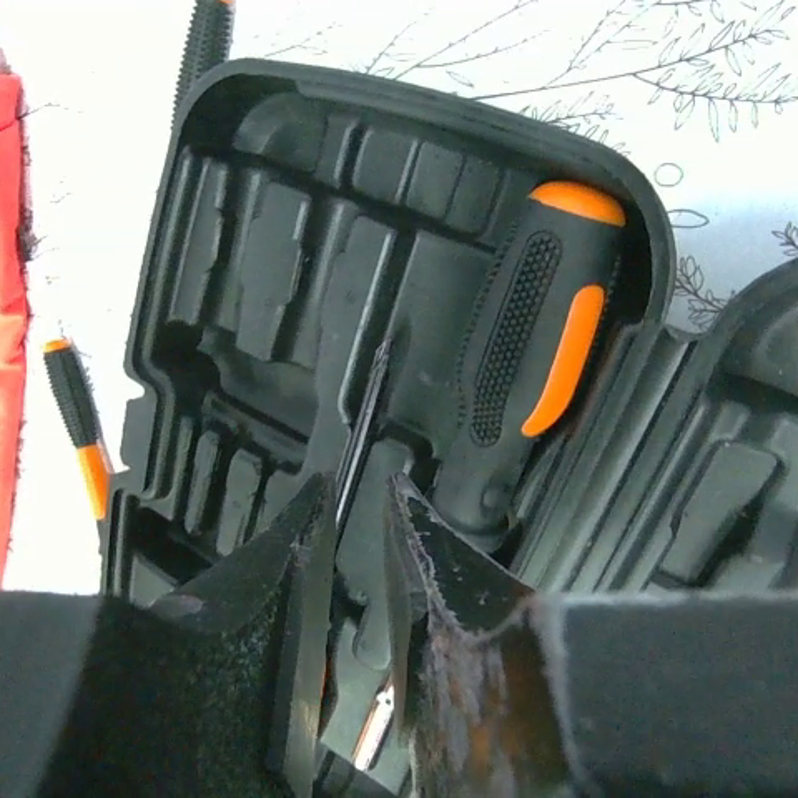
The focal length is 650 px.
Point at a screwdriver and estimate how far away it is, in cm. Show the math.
Pixel: (542, 303)
Edges: (464, 341), (577, 382)
Size in pixels = sqrt((577 - 464)^2 + (382 - 341)^2) = 120 px
Actual size ≈ 2.8 cm
Depth = focal length * actual size / size in pixels = 650 * 2.8 / 120 = 15.2 cm
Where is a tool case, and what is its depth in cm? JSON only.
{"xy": [334, 206], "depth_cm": 18.1}
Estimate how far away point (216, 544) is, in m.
0.227
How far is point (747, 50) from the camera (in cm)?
14.5
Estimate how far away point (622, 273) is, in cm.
14.8
